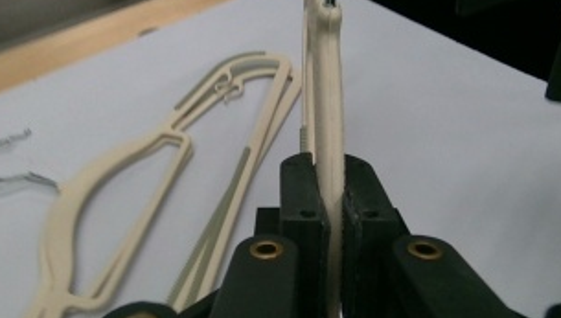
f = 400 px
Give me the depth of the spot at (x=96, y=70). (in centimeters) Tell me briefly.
The spot at (x=96, y=70) is at a depth of 39.5 cm.

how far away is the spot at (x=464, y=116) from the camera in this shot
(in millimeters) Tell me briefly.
The camera is separated from the spot at (x=464, y=116) by 390 mm.

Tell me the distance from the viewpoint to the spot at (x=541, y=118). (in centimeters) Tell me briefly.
The camera is separated from the spot at (x=541, y=118) by 39.7 cm.

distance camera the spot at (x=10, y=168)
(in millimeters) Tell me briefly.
The range from the camera to the spot at (x=10, y=168) is 308 mm.

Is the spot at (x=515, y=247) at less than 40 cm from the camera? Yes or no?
Yes.

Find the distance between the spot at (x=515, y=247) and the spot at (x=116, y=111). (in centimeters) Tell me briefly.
The estimated distance from the spot at (x=116, y=111) to the spot at (x=515, y=247) is 34.7 cm.

